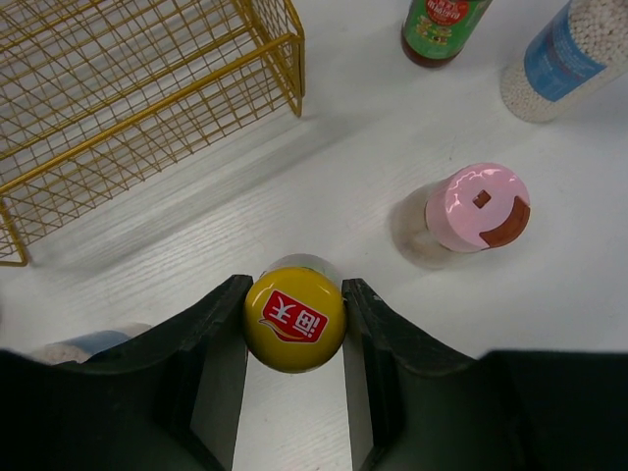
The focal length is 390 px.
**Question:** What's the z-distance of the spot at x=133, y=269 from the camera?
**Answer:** 12.0 inches

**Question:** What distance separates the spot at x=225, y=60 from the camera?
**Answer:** 12.4 inches

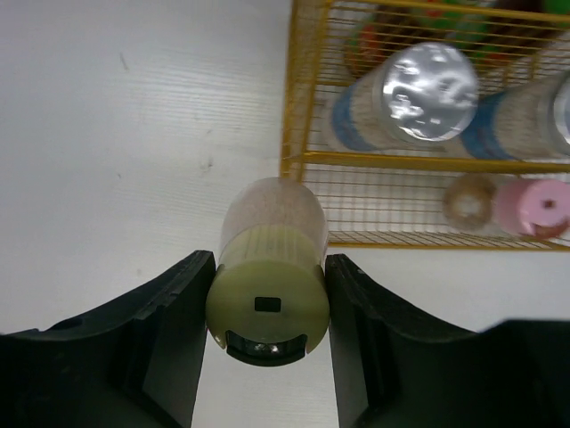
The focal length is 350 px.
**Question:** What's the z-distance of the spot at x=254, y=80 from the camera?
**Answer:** 14.2 inches

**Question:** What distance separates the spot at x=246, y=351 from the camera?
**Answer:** 5.2 inches

